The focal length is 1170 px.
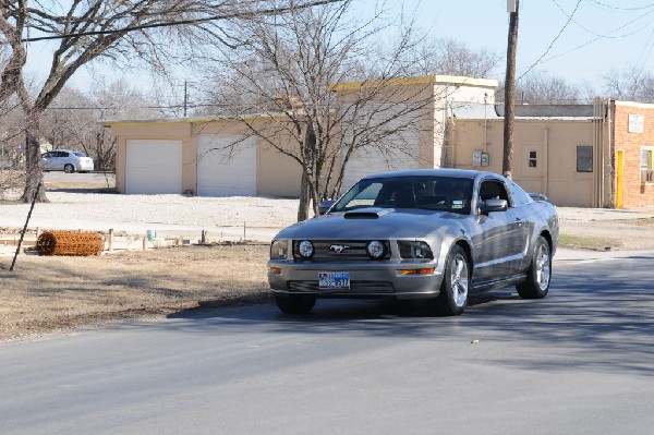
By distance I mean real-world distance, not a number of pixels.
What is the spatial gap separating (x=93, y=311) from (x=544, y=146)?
3284cm

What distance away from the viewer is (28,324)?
12234 millimetres

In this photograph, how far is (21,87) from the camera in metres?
16.1

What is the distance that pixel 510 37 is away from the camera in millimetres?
27672

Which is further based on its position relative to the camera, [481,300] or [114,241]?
[114,241]

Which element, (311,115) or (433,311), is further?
(311,115)

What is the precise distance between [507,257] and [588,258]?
30.7ft

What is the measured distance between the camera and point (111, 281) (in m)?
15.7

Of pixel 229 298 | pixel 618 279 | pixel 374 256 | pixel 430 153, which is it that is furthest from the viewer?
pixel 430 153

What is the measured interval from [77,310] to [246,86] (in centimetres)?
804

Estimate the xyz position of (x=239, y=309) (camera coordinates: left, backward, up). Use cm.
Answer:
(106, -1412, -110)

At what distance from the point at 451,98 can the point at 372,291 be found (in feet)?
110

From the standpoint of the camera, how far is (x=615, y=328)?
12.0 m

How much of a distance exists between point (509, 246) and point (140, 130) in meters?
42.5

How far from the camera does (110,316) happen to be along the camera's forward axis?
13.0 m

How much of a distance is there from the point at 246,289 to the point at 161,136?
129 feet

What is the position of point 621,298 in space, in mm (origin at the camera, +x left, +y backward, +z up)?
(-3800, -15125, -1040)

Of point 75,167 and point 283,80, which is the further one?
point 75,167

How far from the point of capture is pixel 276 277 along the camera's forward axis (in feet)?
42.2

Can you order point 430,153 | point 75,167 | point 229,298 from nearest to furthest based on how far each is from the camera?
point 229,298, point 430,153, point 75,167

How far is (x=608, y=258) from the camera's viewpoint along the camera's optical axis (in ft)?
75.9

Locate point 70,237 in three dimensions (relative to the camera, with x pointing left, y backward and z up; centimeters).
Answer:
(405, -1853, -31)

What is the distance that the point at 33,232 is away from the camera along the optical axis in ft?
78.8
